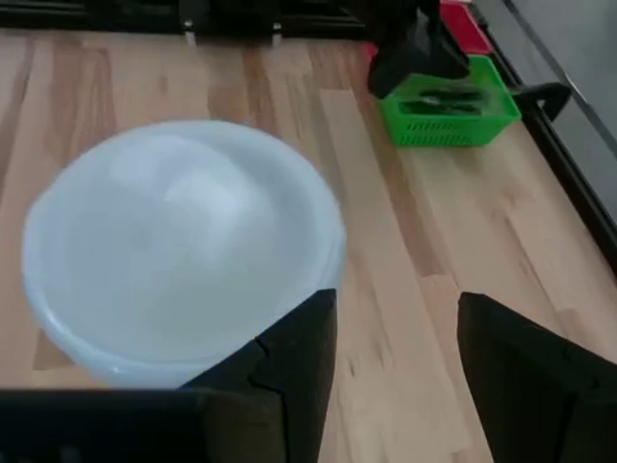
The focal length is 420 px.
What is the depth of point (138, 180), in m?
0.150
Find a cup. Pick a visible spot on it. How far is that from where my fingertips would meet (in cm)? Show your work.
Where the fingertips would meet: pixel (399, 304), depth ~ 10.9 cm
Cup: pixel (184, 245), depth ~ 14.2 cm
Ahead = object depth - fingertip depth = 14.2 - 10.9 = 3.3 cm
Right of the fingertips ~ -7.0 cm
Down from the fingertips ~ -1.5 cm
Straight-line distance = sqrt(ahead**2 + right**2 + down**2) = sqrt(3.3**2 + (-7.0)**2 + (-1.5)**2) = 7.9 cm
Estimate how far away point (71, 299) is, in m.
0.124
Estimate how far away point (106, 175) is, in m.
0.148
